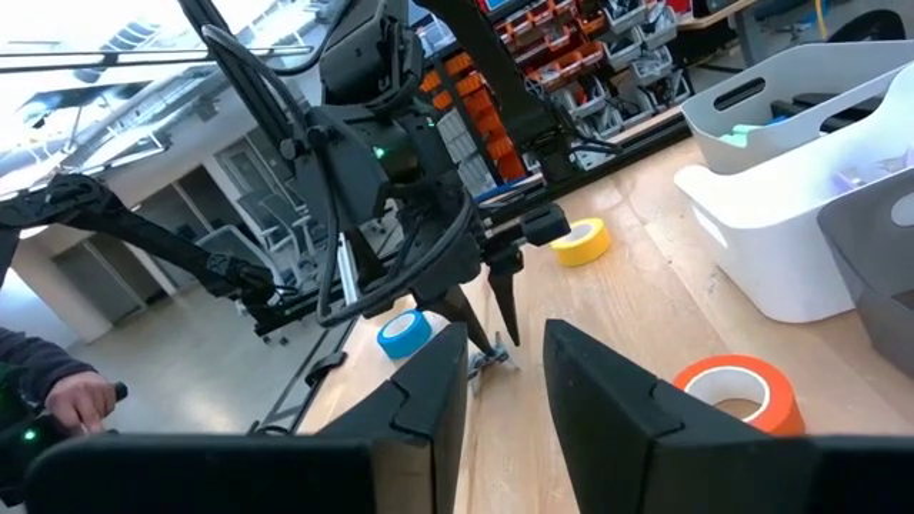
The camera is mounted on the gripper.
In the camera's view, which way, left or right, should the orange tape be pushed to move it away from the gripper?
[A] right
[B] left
[A]
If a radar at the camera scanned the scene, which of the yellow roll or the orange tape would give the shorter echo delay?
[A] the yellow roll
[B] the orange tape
[B]
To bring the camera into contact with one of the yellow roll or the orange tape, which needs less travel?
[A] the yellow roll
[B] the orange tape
[B]
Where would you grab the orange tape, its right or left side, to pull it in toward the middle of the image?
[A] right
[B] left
[B]
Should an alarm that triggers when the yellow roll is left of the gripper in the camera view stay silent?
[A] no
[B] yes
[B]
